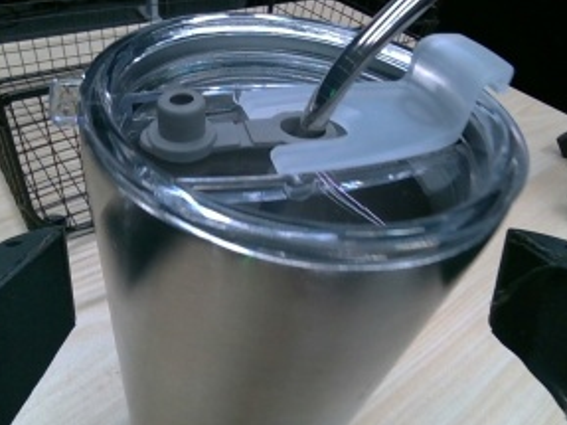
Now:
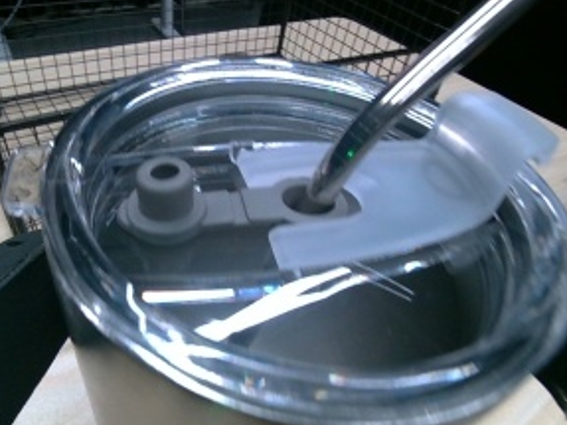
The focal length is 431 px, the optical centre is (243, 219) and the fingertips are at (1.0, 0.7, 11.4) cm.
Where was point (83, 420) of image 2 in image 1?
[94, 373]
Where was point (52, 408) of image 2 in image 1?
[66, 362]
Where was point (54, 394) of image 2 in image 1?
[66, 350]
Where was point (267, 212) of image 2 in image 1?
[268, 136]
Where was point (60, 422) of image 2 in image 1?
[72, 375]
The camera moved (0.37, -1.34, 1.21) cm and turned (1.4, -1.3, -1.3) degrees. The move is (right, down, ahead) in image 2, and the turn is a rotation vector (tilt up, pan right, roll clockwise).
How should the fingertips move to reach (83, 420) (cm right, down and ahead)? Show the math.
Match in image 1: (94, 373)
Lens distortion: small
With the camera's turn undone = (94, 373) rotated by (-1.4, 1.3, 1.3) degrees = (100, 380)
Parallax in y = 380 - 420 = -40 px
Pixels from centre = 380 - 219 = 161 px
Depth = (focal length × move down - pixels from centre × move ahead) / parallax = (431 × (-1.34) - 161 × 1.21) / (-40) = (-577.54 - 194.81) / (-40) = -772.35 / (-40) = 19.3 cm
Right of the camera = (x - centre x) × depth / focal length = (83 - 243) × 19.3 / 431 = -7.2 cm
Down from the camera = (y - centre y) × depth / focal length = (420 - 219) × 19.3 / 431 = 9.0 cm
From the fingertips = (right, down, depth) - fingertips = (-7.2, 9.0, 19.3) - (1.0, 0.7, 11.4) = (-8.2, 8.3, 7.9) cm
Between the fingers? no
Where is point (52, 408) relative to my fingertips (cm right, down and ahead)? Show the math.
Match in image 1: (66, 362)
Lens distortion: small
With the camera's turn undone = (66, 362) rotated by (-1.4, 1.3, 1.3) degrees = (73, 368)
Parallax in y = 368 - 408 = -40 px
Pixels from centre = 368 - 219 = 149 px
Depth = (focal length × move down - pixels from centre × move ahead) / parallax = (431 × (-1.34) - 149 × 1.21) / (-40) = (-577.54 - 180.29) / (-40) = -757.83 / (-40) = 18.9 cm
Right of the camera = (x - centre x) × depth / focal length = (52 - 243) × 18.9 / 431 = -8.4 cm
Down from the camera = (y - centre y) × depth / focal length = (408 - 219) × 18.9 / 431 = 8.3 cm
From the fingertips = (right, down, depth) - fingertips = (-8.4, 8.3, 18.9) - (1.0, 0.7, 11.4) = (-9.4, 7.6, 7.5) cm
Between the fingers? no
